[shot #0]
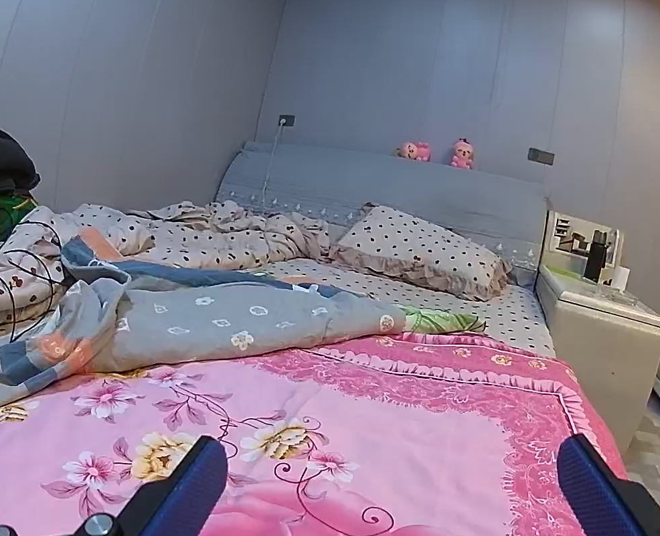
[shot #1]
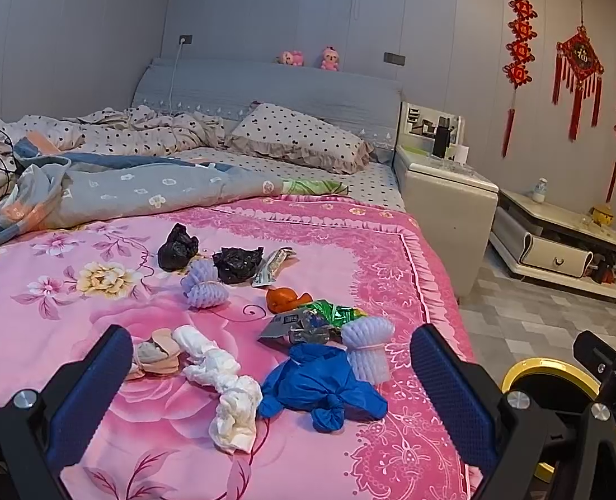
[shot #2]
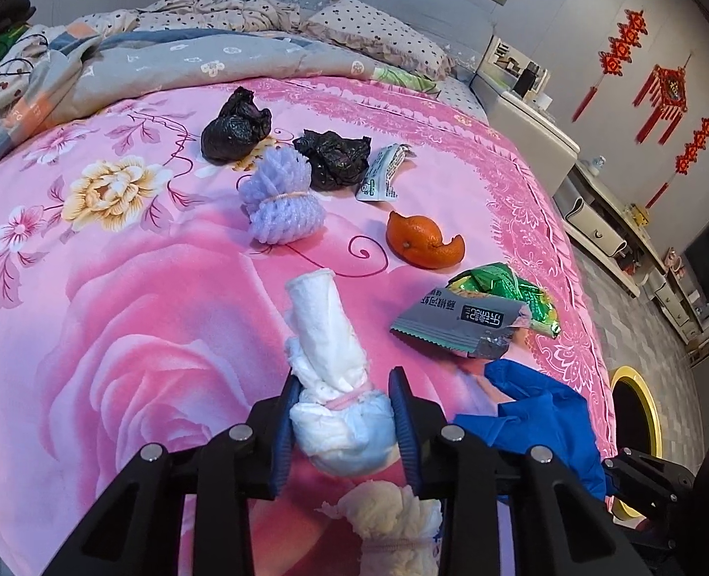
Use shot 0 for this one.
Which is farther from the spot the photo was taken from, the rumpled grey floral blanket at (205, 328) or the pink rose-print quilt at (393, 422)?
It's the rumpled grey floral blanket.
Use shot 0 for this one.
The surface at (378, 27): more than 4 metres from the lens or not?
Nope.
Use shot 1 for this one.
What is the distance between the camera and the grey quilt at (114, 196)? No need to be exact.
The camera is 0.7 metres from the grey quilt at (114, 196).
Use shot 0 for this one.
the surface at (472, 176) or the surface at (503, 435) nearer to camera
The surface at (503, 435) is nearer.
